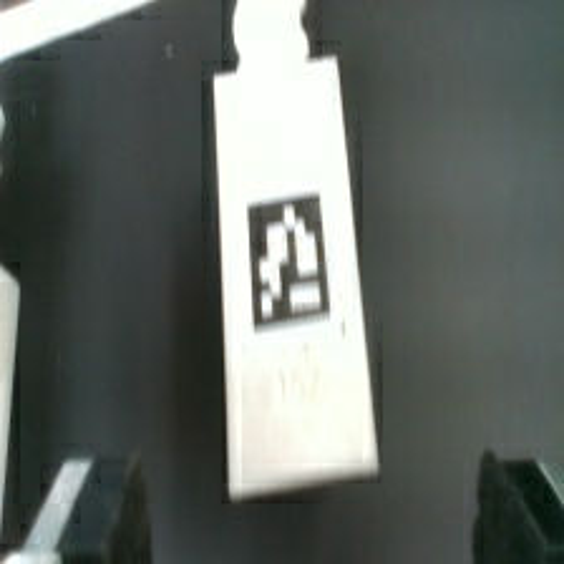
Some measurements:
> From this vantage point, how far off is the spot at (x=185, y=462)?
About 124 mm.
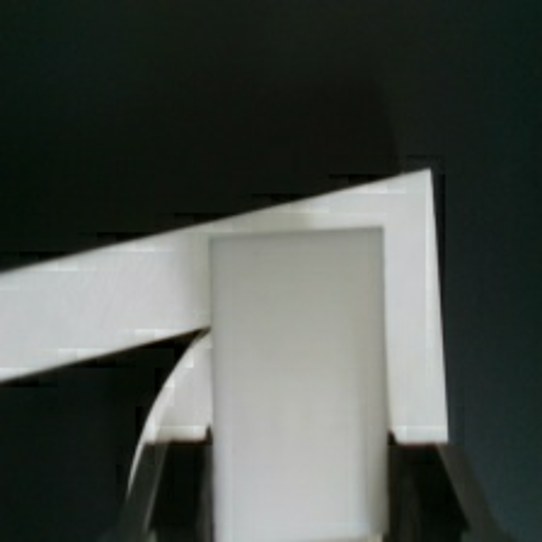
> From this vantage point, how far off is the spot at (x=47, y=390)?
About 168 mm.
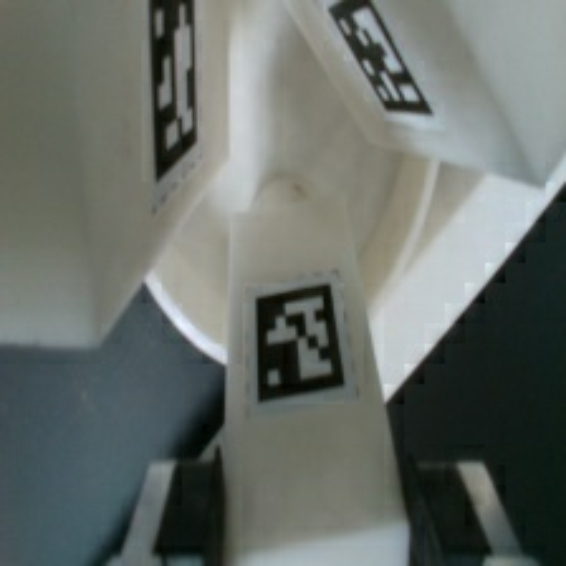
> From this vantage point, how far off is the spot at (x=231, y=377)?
About 77 mm.
